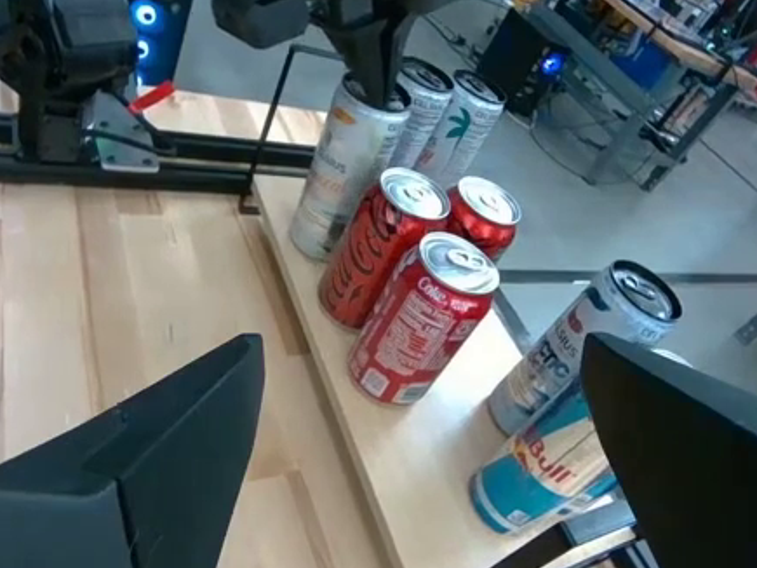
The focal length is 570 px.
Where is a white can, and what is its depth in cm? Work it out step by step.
Location: (427, 84)
Opposite edges: (418, 156), (427, 62)
Size in the image = sqrt((427 - 418)^2 + (156 - 62)^2) = 94 px
Real size ≈ 8.0 cm
Distance from the camera = focal length * real size / size in the image = 570 * 8.0 / 94 = 48.5 cm
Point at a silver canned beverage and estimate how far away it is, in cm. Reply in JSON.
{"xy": [361, 133], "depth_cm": 41.4}
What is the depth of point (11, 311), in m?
0.397
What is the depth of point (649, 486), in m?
0.086
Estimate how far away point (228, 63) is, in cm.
253.2
